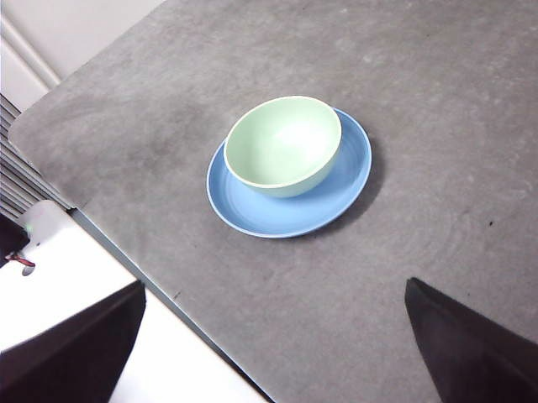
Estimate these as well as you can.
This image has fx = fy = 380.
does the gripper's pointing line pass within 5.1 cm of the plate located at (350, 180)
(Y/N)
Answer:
N
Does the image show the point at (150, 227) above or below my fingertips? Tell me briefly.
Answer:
In the image, the point at (150, 227) is above the fingertips.
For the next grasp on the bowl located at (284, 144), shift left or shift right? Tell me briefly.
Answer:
Looks like right.
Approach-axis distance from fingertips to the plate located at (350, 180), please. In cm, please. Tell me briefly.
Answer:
Estimated 30.4 cm.
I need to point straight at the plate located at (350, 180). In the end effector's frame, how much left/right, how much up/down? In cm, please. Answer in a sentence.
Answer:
It's 8.4 cm to the right and 6.3 cm down.
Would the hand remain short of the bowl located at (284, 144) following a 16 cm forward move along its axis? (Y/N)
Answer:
Y
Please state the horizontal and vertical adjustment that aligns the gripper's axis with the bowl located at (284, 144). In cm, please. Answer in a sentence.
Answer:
To line the gripper up with the bowl located at (284, 144) in its own frame, it should move 1.1 cm to the right and 3.5 cm down.
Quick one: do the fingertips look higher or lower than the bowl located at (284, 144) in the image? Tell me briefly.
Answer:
The fingertips are lower in the image.
